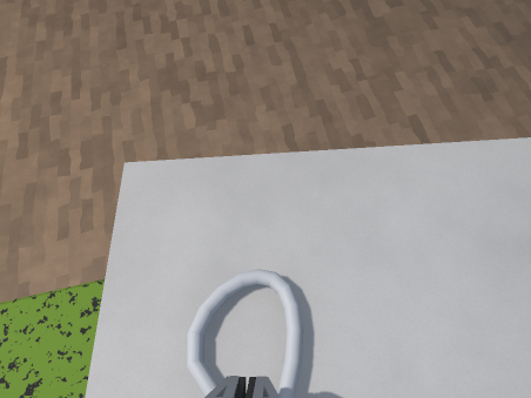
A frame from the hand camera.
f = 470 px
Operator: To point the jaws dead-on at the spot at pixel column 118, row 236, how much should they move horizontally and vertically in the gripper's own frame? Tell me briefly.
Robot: About 0.06 metres to the left and 0.04 metres up.
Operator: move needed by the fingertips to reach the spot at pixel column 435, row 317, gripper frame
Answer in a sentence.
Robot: You'd move 0.07 metres to the right, 0.02 metres up and 0.03 metres forward.
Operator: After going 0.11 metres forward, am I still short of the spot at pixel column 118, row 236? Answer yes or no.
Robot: No.
